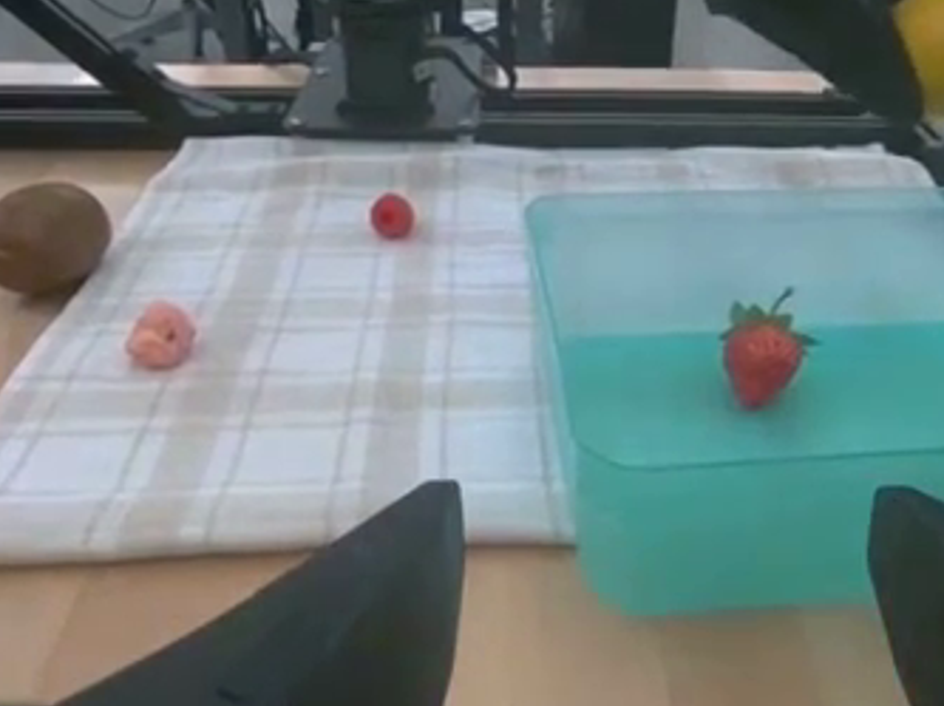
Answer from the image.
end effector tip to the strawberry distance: 279 millimetres.
